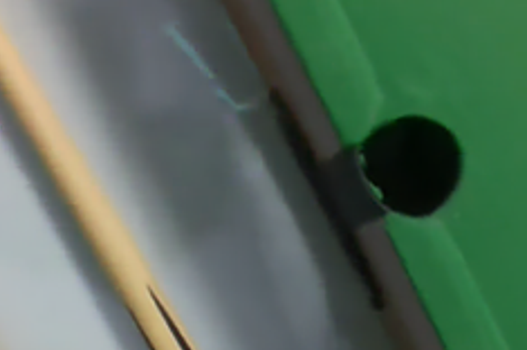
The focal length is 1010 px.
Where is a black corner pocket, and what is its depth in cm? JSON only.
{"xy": [409, 151], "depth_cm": 35.1}
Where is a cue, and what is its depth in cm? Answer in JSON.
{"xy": [106, 229], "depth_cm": 38.4}
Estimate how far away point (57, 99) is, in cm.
39.0
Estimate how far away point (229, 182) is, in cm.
39.6
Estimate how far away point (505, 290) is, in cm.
34.8
